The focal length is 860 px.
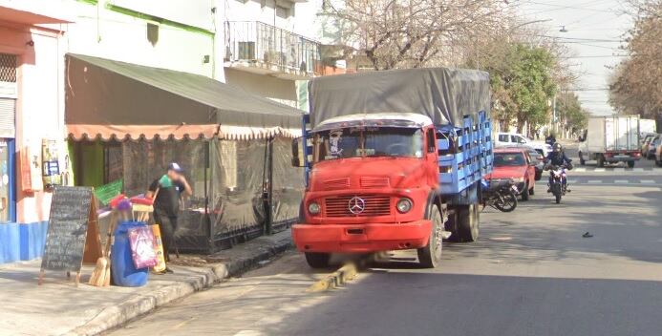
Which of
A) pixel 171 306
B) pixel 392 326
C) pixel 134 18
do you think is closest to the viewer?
pixel 392 326

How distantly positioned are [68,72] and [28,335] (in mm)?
6908

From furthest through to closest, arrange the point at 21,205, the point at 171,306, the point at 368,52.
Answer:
the point at 368,52 > the point at 21,205 > the point at 171,306

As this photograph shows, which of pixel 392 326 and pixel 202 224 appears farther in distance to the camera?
pixel 202 224

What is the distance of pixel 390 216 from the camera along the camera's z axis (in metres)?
12.1

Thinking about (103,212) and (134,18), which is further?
(134,18)

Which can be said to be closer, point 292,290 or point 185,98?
point 292,290

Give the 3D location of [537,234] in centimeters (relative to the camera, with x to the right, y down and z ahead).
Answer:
(418, 134, 1747)

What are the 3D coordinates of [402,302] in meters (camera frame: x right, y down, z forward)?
(0.84, 1.57, 10.12)

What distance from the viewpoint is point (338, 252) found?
12391 millimetres

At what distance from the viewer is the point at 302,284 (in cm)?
1180

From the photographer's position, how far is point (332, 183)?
12469 mm

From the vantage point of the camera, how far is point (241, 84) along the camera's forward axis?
25.1 m

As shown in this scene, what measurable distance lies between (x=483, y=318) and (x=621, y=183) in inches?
1108

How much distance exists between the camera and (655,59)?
138 feet

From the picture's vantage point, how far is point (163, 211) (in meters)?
13.2

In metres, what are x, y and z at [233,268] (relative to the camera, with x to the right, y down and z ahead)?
(-1.56, 1.62, 13.83)

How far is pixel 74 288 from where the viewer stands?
1126 cm

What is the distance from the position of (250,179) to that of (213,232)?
2380mm

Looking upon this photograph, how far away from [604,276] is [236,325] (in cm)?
548

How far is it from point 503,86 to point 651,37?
70.9 feet

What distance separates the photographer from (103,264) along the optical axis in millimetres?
11391

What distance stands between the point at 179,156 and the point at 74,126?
186 cm
